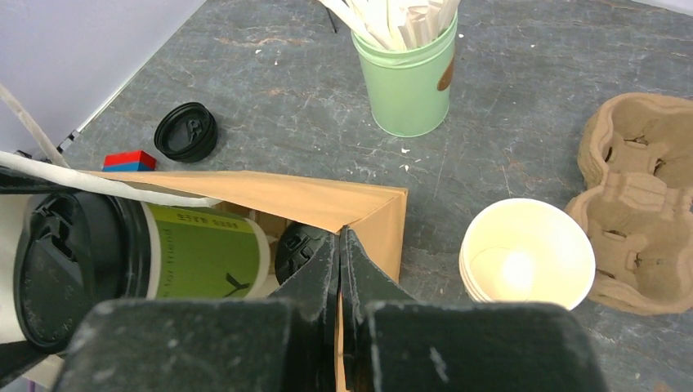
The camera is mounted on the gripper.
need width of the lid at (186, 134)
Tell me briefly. 89 millimeters
